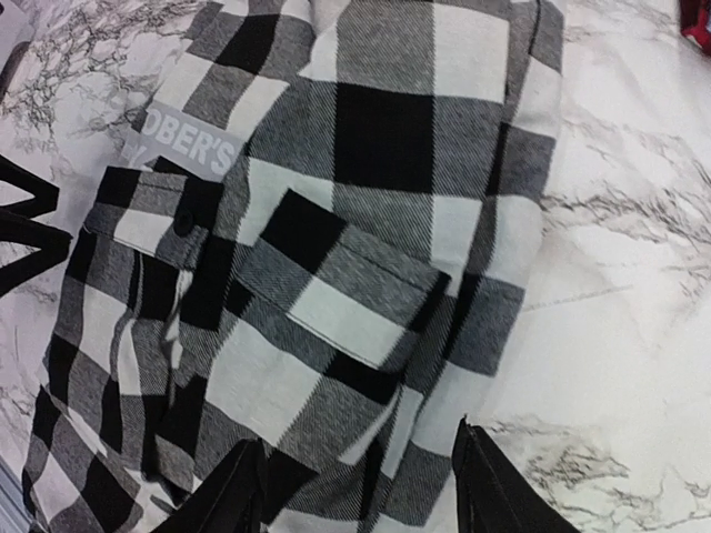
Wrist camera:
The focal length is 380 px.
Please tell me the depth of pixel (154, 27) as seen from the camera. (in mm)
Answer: 230 millimetres.
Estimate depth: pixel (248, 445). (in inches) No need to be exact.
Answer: 3 inches.
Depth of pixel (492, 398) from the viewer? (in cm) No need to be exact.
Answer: 14 centimetres.
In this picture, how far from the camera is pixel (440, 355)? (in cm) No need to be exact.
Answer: 14 centimetres.
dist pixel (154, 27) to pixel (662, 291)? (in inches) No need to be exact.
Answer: 14 inches.
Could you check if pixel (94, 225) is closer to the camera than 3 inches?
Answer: No.
